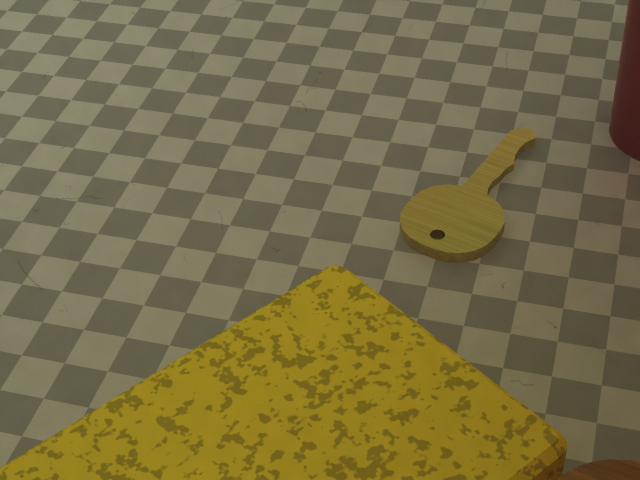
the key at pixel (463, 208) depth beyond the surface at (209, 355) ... 7.4 cm
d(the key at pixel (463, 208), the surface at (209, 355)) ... 10.2 cm
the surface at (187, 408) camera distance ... 22.7 cm
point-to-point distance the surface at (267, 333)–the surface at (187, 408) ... 2.5 cm
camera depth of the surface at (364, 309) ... 24.5 cm
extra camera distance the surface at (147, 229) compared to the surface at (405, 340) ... 7.8 cm
